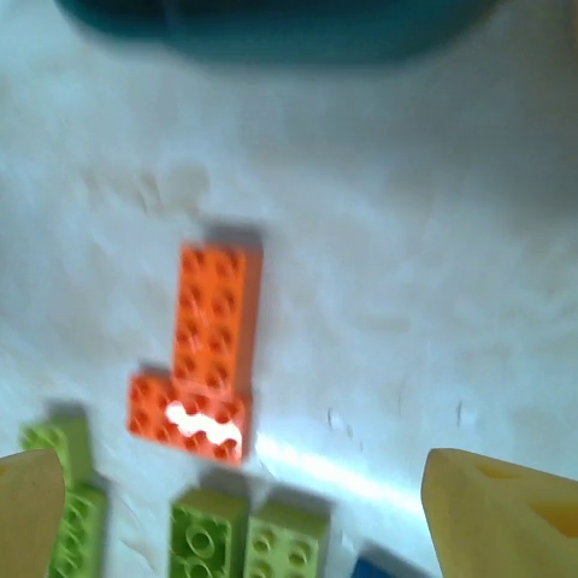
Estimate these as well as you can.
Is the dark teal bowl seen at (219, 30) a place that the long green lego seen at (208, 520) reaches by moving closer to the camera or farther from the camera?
closer
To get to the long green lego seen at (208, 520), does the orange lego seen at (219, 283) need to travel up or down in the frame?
down
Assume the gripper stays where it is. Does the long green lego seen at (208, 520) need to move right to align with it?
yes
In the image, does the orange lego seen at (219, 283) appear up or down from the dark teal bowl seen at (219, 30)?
down
